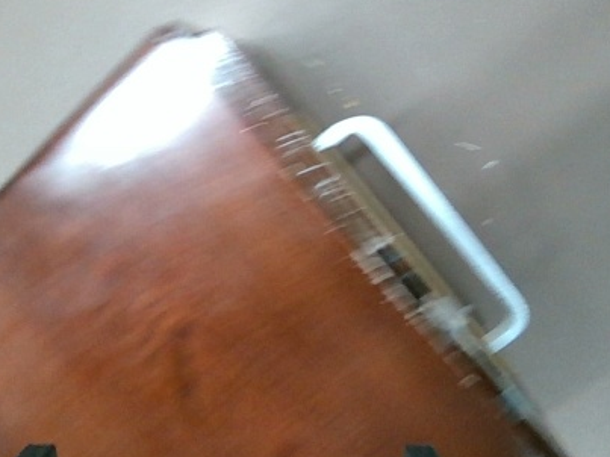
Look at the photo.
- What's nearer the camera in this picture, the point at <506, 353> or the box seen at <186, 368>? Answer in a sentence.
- The box seen at <186, 368> sits closer.
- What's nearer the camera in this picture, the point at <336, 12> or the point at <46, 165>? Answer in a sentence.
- The point at <46, 165> sits closer.
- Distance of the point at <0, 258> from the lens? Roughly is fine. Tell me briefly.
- Maybe 30 cm.
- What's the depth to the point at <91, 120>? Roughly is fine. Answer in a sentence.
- The camera is 28 cm from the point at <91, 120>.
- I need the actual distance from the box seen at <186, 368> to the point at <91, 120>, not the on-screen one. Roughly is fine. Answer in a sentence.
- My estimate is 14 cm.
